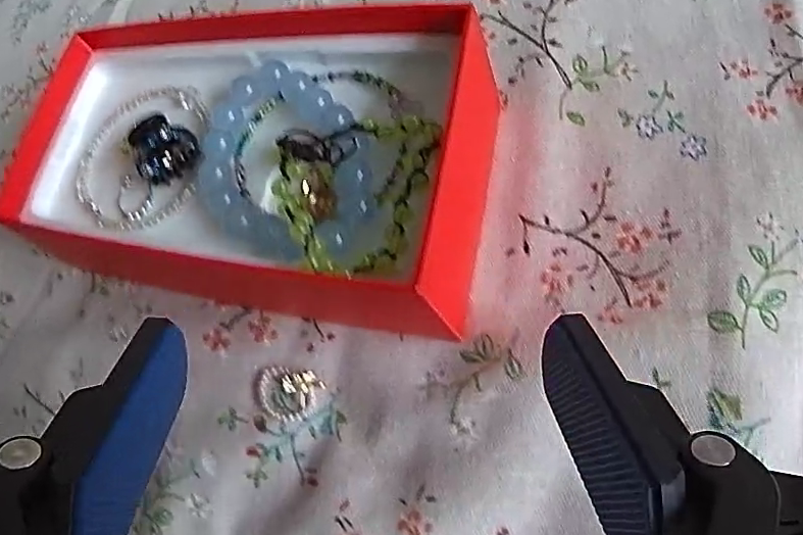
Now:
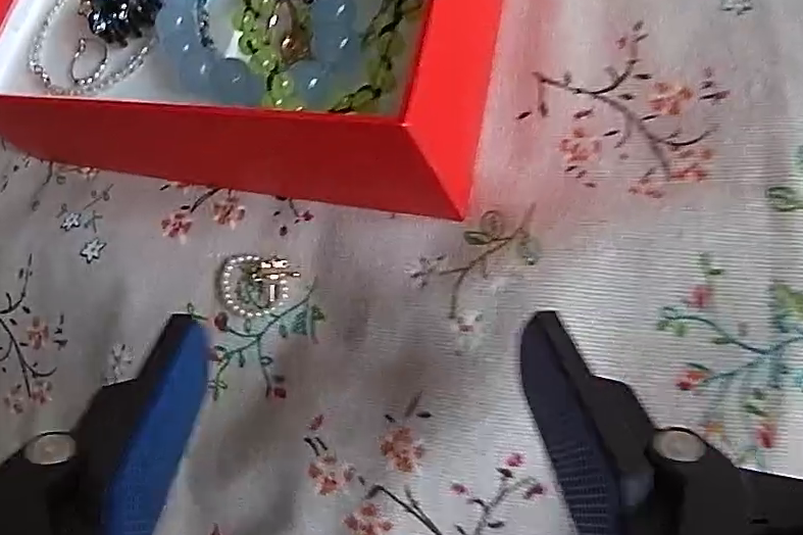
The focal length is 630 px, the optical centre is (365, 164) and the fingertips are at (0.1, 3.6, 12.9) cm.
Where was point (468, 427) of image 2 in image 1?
[466, 507]
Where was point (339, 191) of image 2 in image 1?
[357, 318]
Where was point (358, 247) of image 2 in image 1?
[374, 363]
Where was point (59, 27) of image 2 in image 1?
[103, 160]
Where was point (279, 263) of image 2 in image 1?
[307, 375]
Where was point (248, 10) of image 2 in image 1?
[283, 176]
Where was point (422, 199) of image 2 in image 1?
[427, 326]
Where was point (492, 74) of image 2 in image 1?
[484, 215]
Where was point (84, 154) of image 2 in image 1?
[128, 274]
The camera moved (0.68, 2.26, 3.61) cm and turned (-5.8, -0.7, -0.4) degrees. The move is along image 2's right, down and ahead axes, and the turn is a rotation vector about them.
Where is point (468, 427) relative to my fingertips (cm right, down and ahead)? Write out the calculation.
Match in image 1: (466, 507)
Lens distortion: too large to triangulate
Depth ≈ 13.4 cm
Right of the camera ≈ 2.4 cm
Down from the camera ≈ 6.0 cm
From the fingertips = (right, down, depth) − fingertips = (2.4, 6.0, 13.4) − (0.1, 3.6, 12.9) = (2.3, 2.4, 0.5) cm
Between the fingers? no
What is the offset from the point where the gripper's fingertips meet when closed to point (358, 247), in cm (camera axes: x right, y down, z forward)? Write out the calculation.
Match in image 1: (374, 363)
Lens distortion: too large to triangulate
Depth ≈ 16.9 cm
Right of the camera = (x − centre x) × depth ÷ focal length = (358 − 365) × 16.9 ÷ 630 = -0.2 cm
Down from the camera = (y − centre y) × depth ÷ focal length = (247 − 164) × 16.9 ÷ 630 = 2.2 cm
From the fingertips = (right, down, depth) − fingertips = (-0.2, 2.2, 16.9) − (0.1, 3.6, 12.9) = (-0.3, -1.4, 4.0) cm
Between the fingers? no
